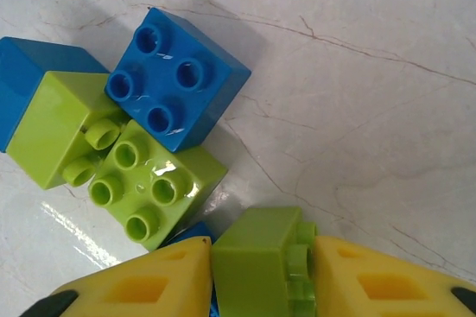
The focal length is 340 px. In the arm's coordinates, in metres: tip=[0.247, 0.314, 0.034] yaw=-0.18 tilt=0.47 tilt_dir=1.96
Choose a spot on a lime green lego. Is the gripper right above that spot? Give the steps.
Lime green lego: pixel (262, 261)
Spot straight below the gripper: (262, 254)
Gap right in the picture ≈ 0.003 m
Gap up in the picture ≈ 0.003 m
Picture right, in the arm's axes = (cos(yaw), sin(yaw)) = (cos(-0.18), sin(-0.18)) = (0.984, -0.179)
Picture up, in the arm's axes = (-sin(yaw), cos(yaw)) = (0.179, 0.984)
Move = gap right · picture right + gap up · picture up = 0.003 · (0.984, -0.179) + 0.003 · (0.179, 0.984) = (0.003, 0.002) m
Goal = tip + move = (0.247, 0.314) + (0.003, 0.002) = (0.250, 0.316) m
Distance to move = √(0.003² + 0.002²) = 0.004 m
Lined up (within 0.02 m)? 0.004 < 0.02, so yes
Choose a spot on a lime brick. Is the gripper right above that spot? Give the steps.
Lime brick: pixel (72, 123)
Spot straight below the gripper: (262, 254)
Gap right in the picture ≈ -0.053 m
Gap up in the picture ≈ 0.036 m
Picture right, in the arm's axes = (cos(yaw), sin(yaw)) = (cos(-0.18), sin(-0.18)) = (0.984, -0.179)
Picture up, in the arm's axes = (-sin(yaw), cos(yaw)) = (0.179, 0.984)
Move = gap right · picture right + gap up · picture up = -0.053 · (0.984, -0.179) + 0.036 · (0.179, 0.984) = (-0.046, 0.045) m
Goal = tip + move = (0.247, 0.314) + (-0.046, 0.045) = (0.201, 0.359) m
Distance to move = √((-0.046)² + 0.045²) = 0.064 m
Lined up (within 0.02 m)? 0.064 ≥ 0.02, so no
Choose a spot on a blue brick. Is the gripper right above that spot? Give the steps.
Blue brick: pixel (175, 81)
Spot straight below the gripper: (262, 254)
Gap right in the picture ≈ -0.023 m
Gap up in the picture ≈ 0.048 m
Picture right, in the arm's axes = (cos(yaw), sin(yaw)) = (cos(-0.18), sin(-0.18)) = (0.984, -0.179)
Picture up, in the arm's axes = (-sin(yaw), cos(yaw)) = (0.179, 0.984)
Move = gap right · picture right + gap up · picture up = -0.023 · (0.984, -0.179) + 0.048 · (0.179, 0.984) = (-0.014, 0.051) m
Goal = tip + move = (0.247, 0.314) + (-0.014, 0.051) = (0.233, 0.365) m
Distance to move = √((-0.014)² + 0.051²) = 0.053 m
Lined up (within 0.02 m)? 0.053 ≥ 0.02, so no
